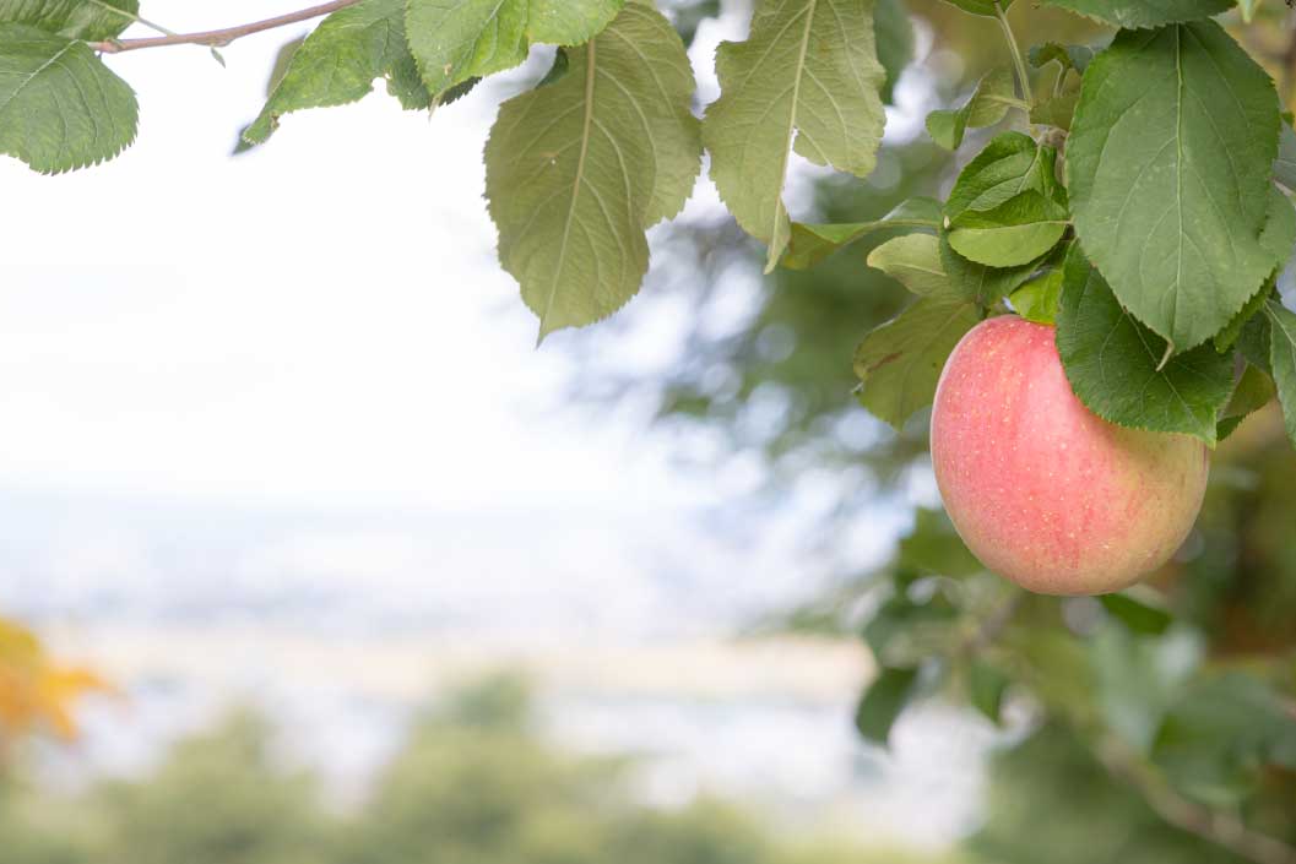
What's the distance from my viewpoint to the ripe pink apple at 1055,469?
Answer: 0.627 metres.
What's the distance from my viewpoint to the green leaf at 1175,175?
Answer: 0.546 metres.
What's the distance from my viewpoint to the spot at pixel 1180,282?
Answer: 0.536 metres.
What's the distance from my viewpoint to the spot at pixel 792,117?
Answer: 0.668 metres.
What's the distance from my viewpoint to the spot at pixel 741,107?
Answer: 0.671 metres.
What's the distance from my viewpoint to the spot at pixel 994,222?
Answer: 0.587 metres.
